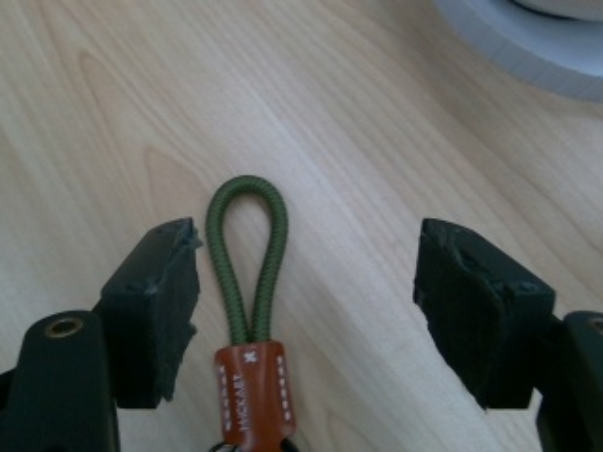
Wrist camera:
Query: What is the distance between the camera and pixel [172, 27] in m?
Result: approx. 0.188 m
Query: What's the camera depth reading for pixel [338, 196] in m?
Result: approx. 0.172 m
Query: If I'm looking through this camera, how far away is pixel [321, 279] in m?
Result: approx. 0.163 m
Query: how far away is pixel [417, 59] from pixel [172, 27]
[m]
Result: approx. 0.115 m
